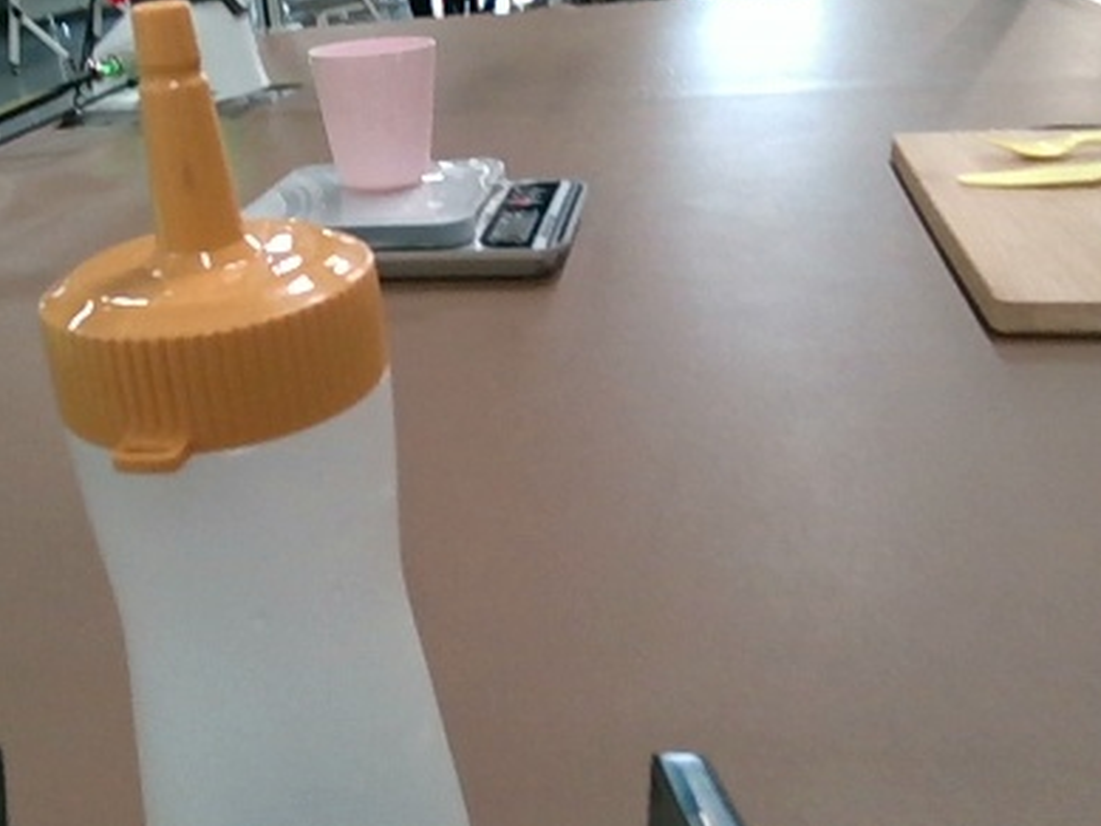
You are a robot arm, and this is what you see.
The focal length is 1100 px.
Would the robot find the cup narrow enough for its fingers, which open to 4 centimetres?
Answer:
no
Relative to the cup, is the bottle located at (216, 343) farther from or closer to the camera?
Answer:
closer
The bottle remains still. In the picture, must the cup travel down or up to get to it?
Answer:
down
